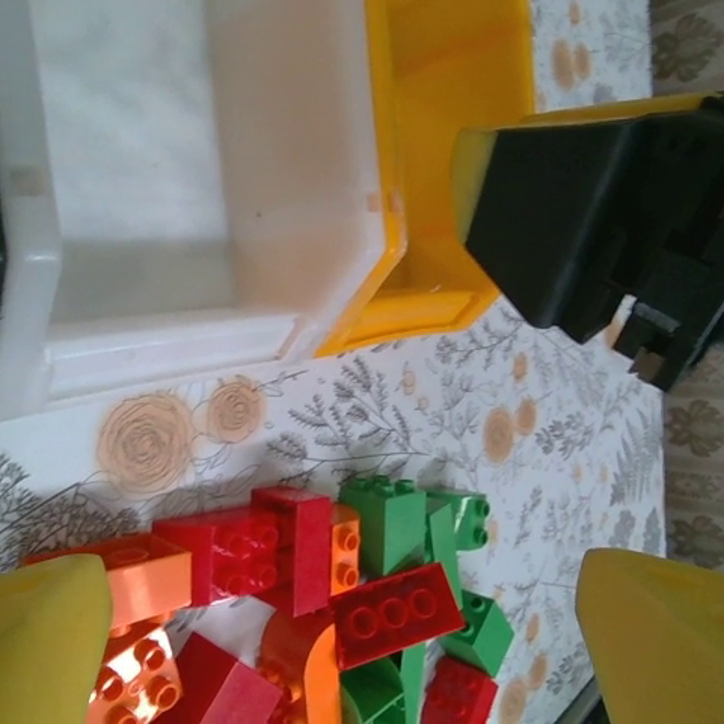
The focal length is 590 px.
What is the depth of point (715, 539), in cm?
67.5
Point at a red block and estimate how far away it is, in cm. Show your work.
Location: (389, 614)
Edges: (378, 580), (403, 648)
Apparent span = √((403 - 378)² + (648 - 580)²) = 72 px
Actual span ≈ 3.3 cm
Depth = focal length · actual span / apparent span = 590 · 3.3 / 72 = 27.0 cm
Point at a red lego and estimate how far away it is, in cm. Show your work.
Location: (302, 512)
Edges: (292, 487), (292, 614)
Apparent span = 614 - 487 = 127 px
Actual span ≈ 5.1 cm
Depth = focal length · actual span / apparent span = 590 · 5.1 / 127 = 23.7 cm
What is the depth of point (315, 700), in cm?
24.9
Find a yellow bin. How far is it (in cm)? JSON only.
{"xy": [450, 61], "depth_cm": 29.9}
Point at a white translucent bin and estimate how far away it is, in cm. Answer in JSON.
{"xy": [184, 150], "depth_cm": 23.7}
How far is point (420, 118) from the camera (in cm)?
31.7
